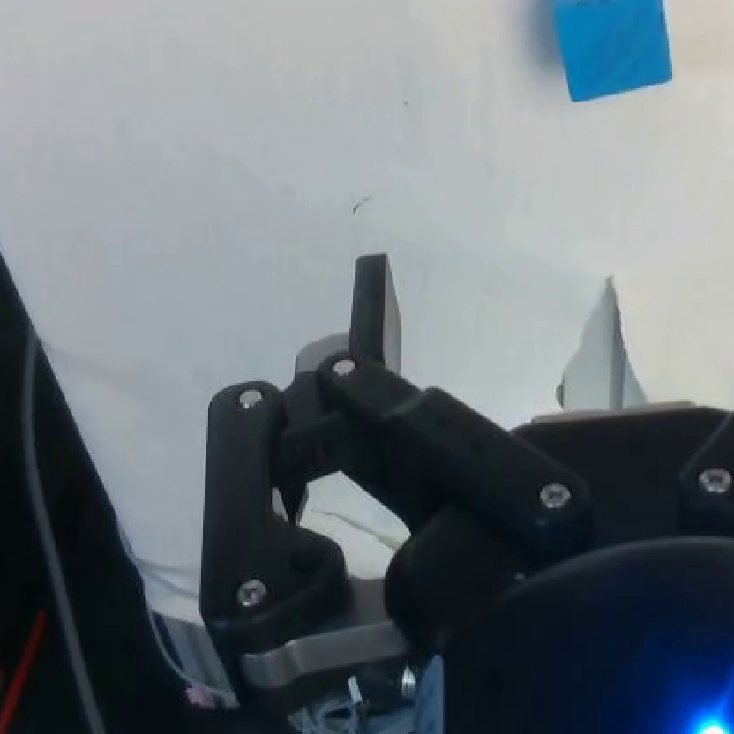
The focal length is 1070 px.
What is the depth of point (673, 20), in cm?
53.7
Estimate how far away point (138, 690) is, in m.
1.079
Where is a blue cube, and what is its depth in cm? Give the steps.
Location: (609, 13)
Opposite edges: (557, 32), (663, 18)
Size in pixels = √((663 - 557)² + (32 - 18)²) = 107 px
Actual size ≈ 4.8 cm
Depth = focal length · actual size / size in pixels = 1070 · 4.8 / 107 = 48.0 cm
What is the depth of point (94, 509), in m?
1.238
